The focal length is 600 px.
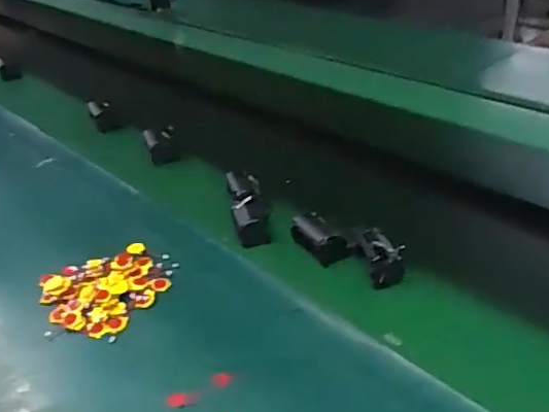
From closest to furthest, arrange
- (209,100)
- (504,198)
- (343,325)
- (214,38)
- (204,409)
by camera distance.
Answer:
(204,409) → (343,325) → (504,198) → (209,100) → (214,38)

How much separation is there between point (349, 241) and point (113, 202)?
1.248 ft

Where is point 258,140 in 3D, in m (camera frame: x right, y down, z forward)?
(-0.039, -0.151, 1.382)

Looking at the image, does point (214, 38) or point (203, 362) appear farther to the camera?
point (214, 38)

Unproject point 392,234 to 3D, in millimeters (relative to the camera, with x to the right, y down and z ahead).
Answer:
(151, 37, 769)

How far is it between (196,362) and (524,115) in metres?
0.784

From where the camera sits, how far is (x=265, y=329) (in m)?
0.624

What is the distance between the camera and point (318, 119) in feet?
4.114

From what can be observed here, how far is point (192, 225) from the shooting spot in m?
0.825

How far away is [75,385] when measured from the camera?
0.576 meters

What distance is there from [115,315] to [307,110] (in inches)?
29.28

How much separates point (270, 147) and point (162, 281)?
0.709m

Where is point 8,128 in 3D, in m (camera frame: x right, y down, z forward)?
(-0.533, -0.155, 1.175)

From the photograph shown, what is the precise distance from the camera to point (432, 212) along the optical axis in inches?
32.46

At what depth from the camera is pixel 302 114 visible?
4.215 ft

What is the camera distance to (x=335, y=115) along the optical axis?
1.235m

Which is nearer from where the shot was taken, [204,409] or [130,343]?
[204,409]

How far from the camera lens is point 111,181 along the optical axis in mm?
941

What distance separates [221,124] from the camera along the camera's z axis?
4.688 ft

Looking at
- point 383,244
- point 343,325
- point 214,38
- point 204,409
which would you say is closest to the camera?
point 204,409

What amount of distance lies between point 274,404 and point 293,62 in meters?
1.041

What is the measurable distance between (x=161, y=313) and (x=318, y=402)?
223mm
